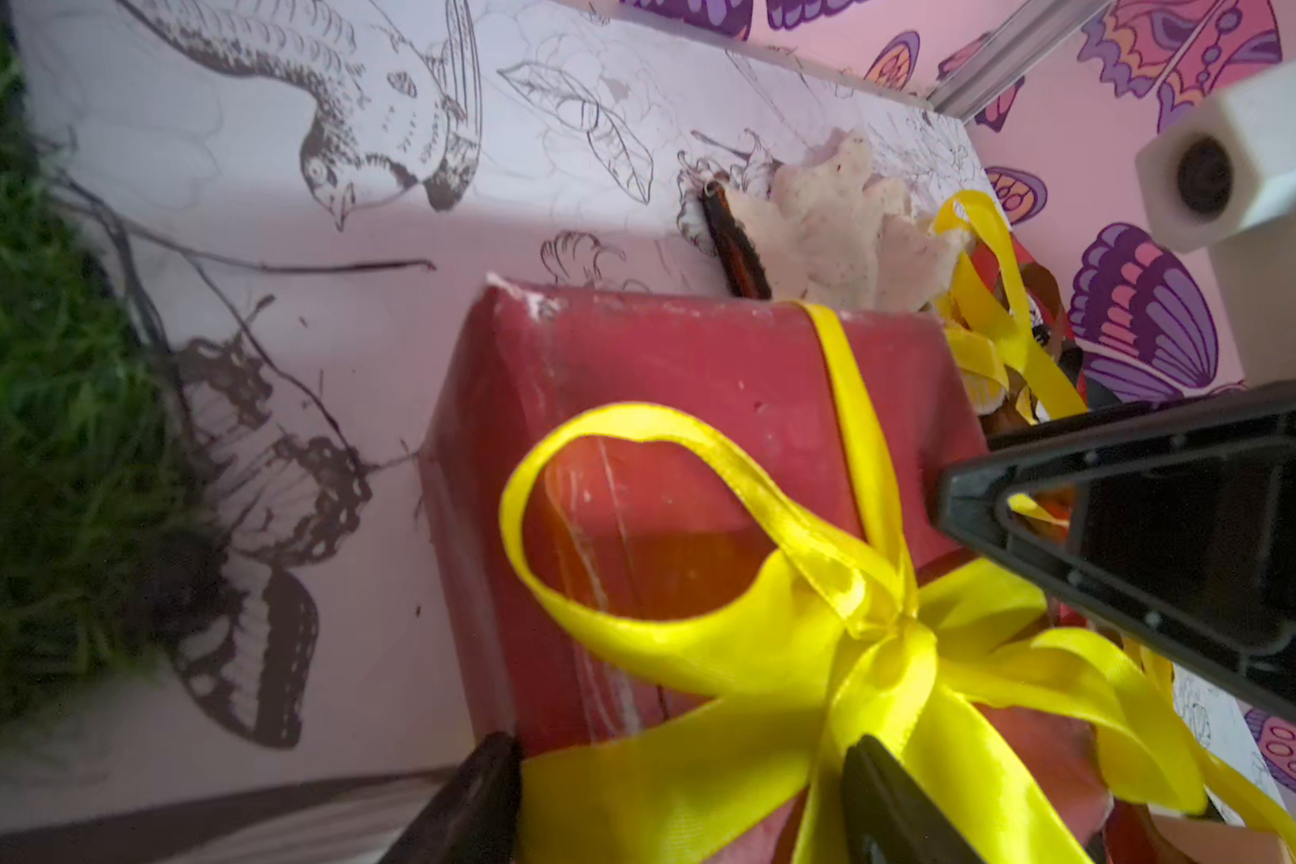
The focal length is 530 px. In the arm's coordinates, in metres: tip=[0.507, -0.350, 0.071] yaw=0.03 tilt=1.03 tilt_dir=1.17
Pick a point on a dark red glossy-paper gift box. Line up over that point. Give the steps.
Dark red glossy-paper gift box: pixel (643, 537)
Going straight down, the gripper lands at: (684, 764)
Offset right in the image ≈ -0.021 m
Offset up in the image ≈ 0.031 m
Image right, in the arm's axes = (cos(yaw), sin(yaw)) = (cos(0.03), sin(0.03)) = (1.000, 0.030)
Image up, in the arm's axes = (-sin(yaw), cos(yaw)) = (-0.030, 1.000)
Move = offset right · image right + offset up · image up = -0.021 · (1.000, 0.030) + 0.031 · (-0.030, 1.000) = (-0.022, 0.030) m
New position = tip + move = (0.507, -0.350) + (-0.022, 0.030) = (0.485, -0.320) m
Length of the move = √((-0.022)² + 0.030²) = 0.037 m
Lined up already (within 0.02 m)? 0.037 ≥ 0.02, so no
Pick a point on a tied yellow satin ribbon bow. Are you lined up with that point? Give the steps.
Tied yellow satin ribbon bow: pixel (844, 652)
Going straight down, the gripper lands at: (684, 764)
Offset right in the image ≈ 0.017 m
Offset up in the image ≈ 0.017 m
Image right, in the arm's axes = (cos(yaw), sin(yaw)) = (cos(0.03), sin(0.03)) = (1.000, 0.030)
Image up, in the arm's axes = (-sin(yaw), cos(yaw)) = (-0.030, 1.000)
Move = offset right · image right + offset up · image up = 0.017 · (1.000, 0.030) + 0.017 · (-0.030, 1.000) = (0.016, 0.018) m
New position = tip + move = (0.507, -0.350) + (0.016, 0.018) = (0.523, -0.332) m
Length of the move = √(0.016² + 0.018²) = 0.024 m
Lined up (within 0.02 m)? 0.024 ≥ 0.02, so no
